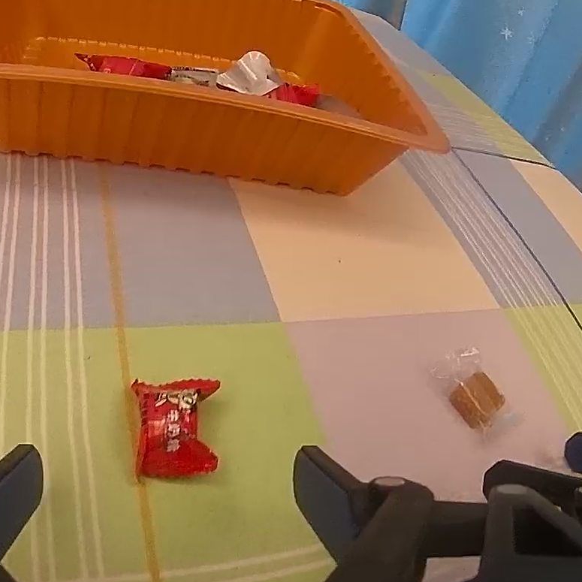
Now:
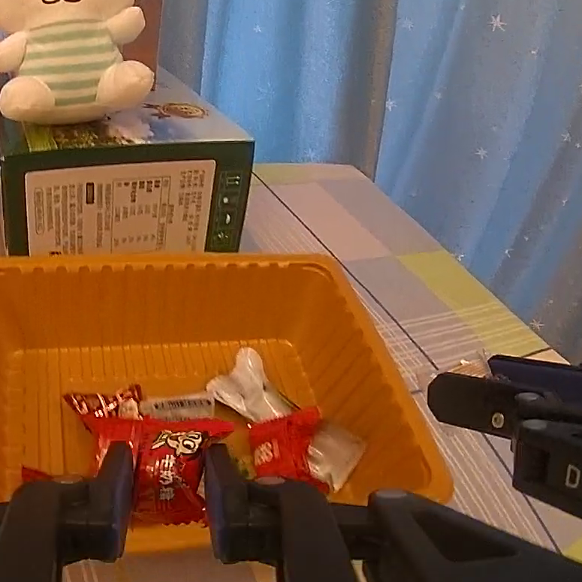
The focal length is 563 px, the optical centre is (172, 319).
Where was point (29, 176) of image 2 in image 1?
out of view
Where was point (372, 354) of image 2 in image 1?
[374, 56]
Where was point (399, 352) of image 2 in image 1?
hidden
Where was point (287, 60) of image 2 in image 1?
out of view
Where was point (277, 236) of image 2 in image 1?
hidden
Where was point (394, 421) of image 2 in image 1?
[392, 100]
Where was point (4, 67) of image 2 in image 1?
out of view
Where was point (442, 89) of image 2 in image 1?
out of view
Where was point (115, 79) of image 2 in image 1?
out of view
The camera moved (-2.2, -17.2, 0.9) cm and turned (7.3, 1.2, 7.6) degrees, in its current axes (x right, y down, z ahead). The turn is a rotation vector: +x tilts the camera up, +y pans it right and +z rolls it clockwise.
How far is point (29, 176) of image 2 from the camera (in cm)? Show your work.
Match in image 1: out of view, so can't triangulate
Depth ~ 39.1 cm
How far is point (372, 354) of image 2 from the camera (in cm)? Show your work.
Match in image 1: (374, 56)
Lens distortion: too large to triangulate
Depth ~ 34.6 cm
